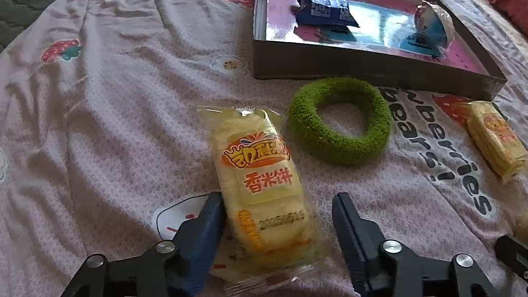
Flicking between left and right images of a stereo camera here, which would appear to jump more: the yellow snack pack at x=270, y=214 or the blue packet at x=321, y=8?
The yellow snack pack.
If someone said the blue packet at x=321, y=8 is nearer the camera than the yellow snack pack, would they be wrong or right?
Wrong.
